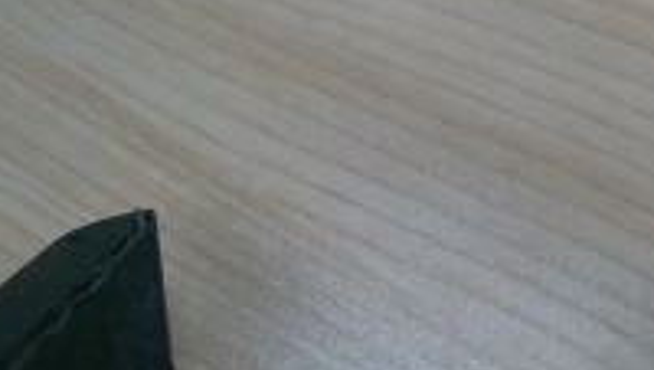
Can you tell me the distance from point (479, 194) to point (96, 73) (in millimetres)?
70

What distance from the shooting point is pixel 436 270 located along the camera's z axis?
10.6 centimetres

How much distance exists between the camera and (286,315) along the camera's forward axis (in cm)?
10.4

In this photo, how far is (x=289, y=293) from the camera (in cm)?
10.6

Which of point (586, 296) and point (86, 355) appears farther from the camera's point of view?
point (586, 296)

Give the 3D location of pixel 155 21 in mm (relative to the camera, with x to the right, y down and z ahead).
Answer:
(-31, -30, 135)

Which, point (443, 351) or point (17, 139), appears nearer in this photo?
point (443, 351)

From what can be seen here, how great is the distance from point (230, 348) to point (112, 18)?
2.71 inches

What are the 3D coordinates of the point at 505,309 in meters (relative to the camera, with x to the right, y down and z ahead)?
(0.026, 0.018, 0.101)

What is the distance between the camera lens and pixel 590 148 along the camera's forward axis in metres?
0.114

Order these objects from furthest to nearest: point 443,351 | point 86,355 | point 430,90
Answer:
point 430,90, point 443,351, point 86,355

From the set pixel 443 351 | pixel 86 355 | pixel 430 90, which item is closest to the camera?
pixel 86 355

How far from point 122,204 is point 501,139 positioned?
0.204 ft

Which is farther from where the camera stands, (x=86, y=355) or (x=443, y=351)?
(x=443, y=351)

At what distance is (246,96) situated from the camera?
4.92 inches

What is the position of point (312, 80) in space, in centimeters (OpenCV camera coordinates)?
(-0.2, -1.8, 12.5)

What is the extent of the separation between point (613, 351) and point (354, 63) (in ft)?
0.212

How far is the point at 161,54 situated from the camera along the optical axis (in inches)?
5.17

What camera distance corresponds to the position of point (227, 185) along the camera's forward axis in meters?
0.116

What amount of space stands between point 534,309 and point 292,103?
0.053 meters

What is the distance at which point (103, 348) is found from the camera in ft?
0.243

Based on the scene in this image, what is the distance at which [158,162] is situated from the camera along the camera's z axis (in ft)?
0.393

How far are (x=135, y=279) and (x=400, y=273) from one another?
1.61 inches
